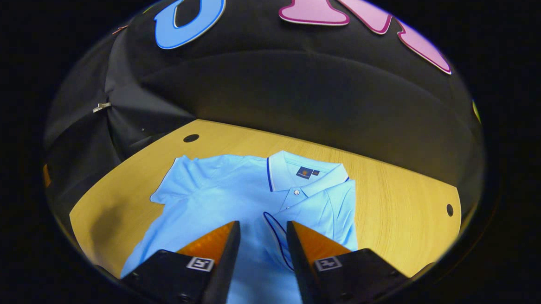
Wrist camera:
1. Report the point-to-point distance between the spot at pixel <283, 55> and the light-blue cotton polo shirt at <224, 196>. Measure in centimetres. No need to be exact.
31 cm
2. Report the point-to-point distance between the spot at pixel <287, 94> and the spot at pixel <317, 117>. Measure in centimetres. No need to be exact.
9 cm
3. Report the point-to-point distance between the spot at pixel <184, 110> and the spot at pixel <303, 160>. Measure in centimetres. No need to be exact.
51 cm
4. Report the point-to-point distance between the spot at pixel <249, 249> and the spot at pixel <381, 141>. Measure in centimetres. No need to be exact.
35 cm
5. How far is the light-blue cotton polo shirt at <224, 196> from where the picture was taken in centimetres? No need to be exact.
24 cm
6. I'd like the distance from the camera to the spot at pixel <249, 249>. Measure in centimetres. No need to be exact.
16 cm
